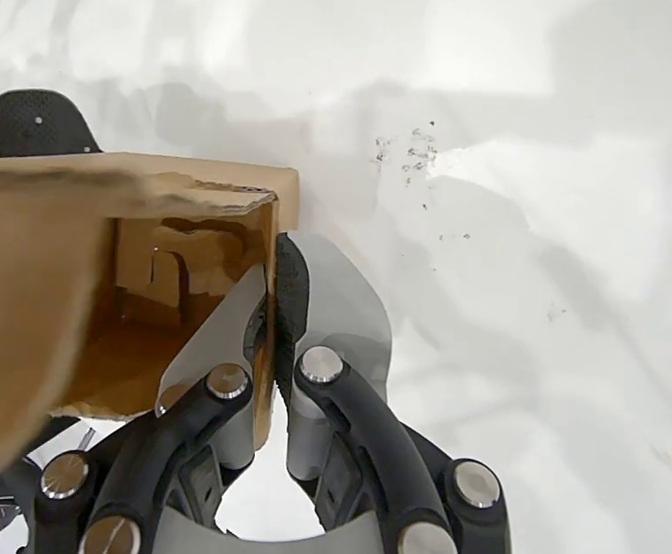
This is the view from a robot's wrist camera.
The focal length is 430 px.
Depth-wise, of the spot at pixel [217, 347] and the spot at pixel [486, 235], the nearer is the spot at pixel [217, 347].
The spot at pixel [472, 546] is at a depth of 69 mm.
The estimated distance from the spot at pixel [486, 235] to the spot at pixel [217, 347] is 112 mm.
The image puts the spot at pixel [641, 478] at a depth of 171 mm.
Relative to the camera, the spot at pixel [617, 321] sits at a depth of 156 mm.
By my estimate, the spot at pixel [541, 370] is 174 mm from the camera.
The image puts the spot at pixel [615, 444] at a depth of 171 mm.
